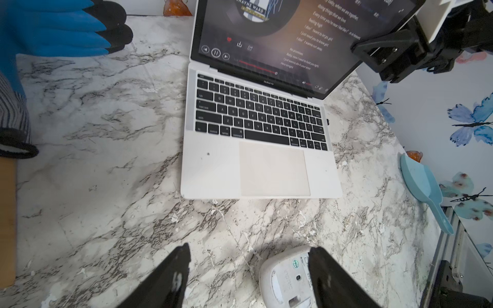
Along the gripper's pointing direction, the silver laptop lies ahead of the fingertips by 27.0cm.
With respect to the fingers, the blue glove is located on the left.
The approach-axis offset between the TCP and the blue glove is 16.6cm.
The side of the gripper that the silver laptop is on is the right.
